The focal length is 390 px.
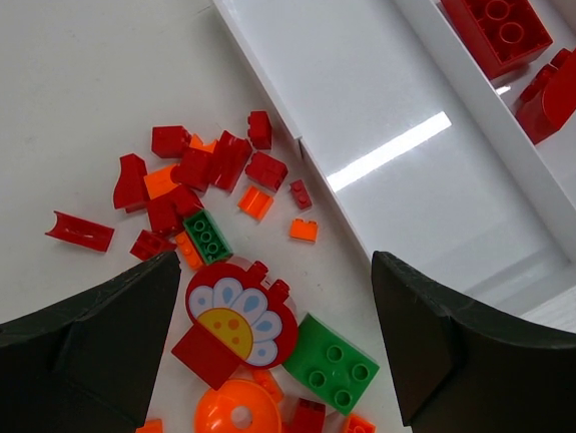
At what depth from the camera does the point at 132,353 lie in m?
0.107

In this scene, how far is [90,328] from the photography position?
0.280 ft

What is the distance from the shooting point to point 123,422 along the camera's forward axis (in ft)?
0.333

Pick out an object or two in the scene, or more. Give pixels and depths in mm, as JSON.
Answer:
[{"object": "green brick", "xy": [334, 364], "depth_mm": 206}, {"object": "orange dome", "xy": [239, 421], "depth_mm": 216}]

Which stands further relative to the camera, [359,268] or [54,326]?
[359,268]

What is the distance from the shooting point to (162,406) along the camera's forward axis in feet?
0.754

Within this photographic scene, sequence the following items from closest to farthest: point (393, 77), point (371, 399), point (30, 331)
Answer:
point (30, 331) → point (371, 399) → point (393, 77)

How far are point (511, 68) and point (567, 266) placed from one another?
11.6 cm

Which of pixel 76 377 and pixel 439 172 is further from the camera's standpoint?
pixel 439 172

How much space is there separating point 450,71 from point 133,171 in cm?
20.1

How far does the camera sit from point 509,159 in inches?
8.79

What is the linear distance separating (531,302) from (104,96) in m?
0.291

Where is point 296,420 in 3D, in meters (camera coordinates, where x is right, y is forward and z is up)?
(0.004, 0.210, -0.110)

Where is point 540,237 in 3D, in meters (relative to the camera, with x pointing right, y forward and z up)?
(0.144, 0.221, -0.012)

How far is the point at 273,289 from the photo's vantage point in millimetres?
207

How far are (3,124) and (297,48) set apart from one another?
0.691 ft

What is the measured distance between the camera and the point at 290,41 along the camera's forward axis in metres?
0.255

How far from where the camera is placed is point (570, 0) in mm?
228
